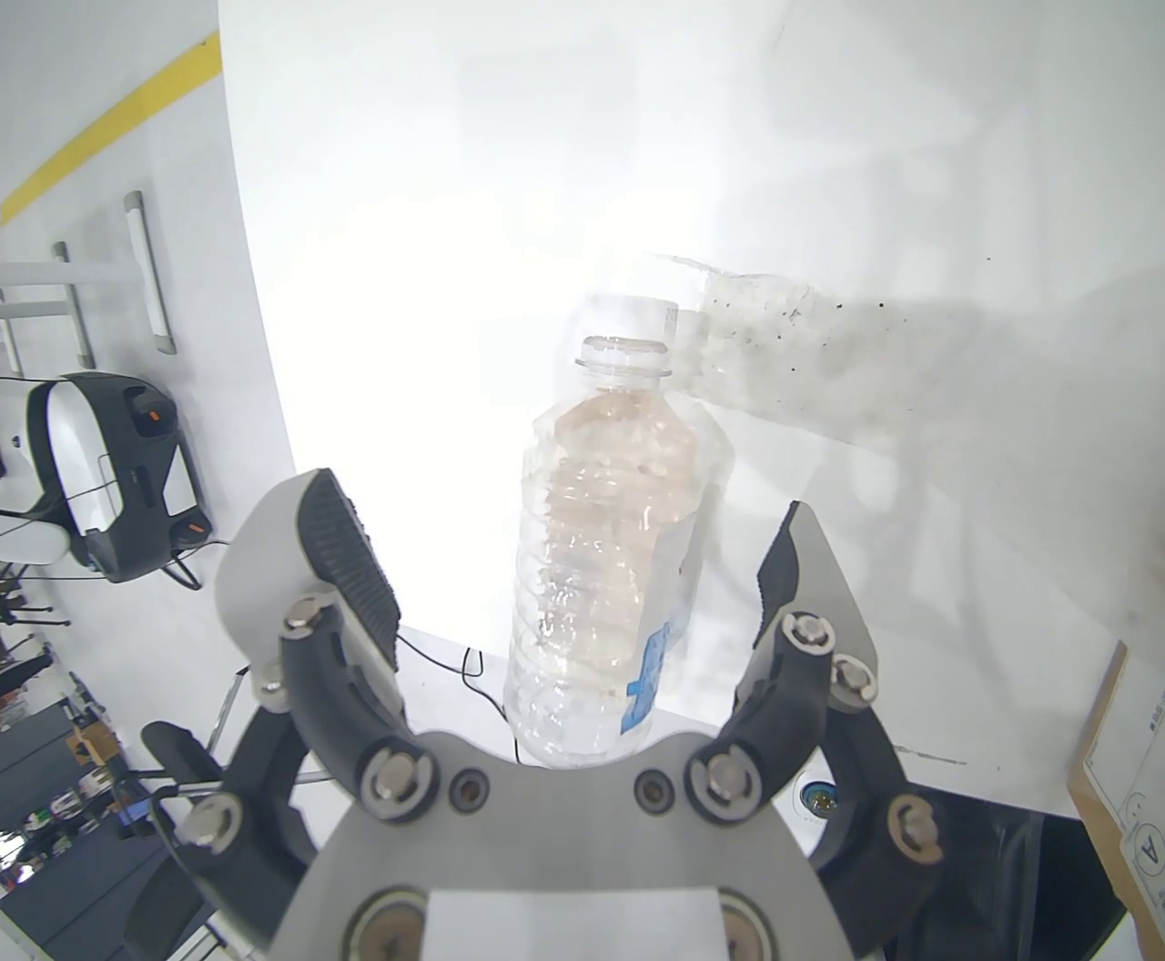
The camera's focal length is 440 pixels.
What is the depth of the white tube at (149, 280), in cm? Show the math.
Real span ≈ 47.4 cm
Opposite edges: (130, 193), (165, 352)
Span in the image = √((165 − 130)² + (352 − 193)²) = 163 px
Distance = focal length × real span ÷ span in the image = 440 × 47.4 ÷ 163 = 128.0 cm
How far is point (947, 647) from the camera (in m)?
0.158
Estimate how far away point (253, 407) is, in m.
1.250
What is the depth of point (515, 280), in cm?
18.2
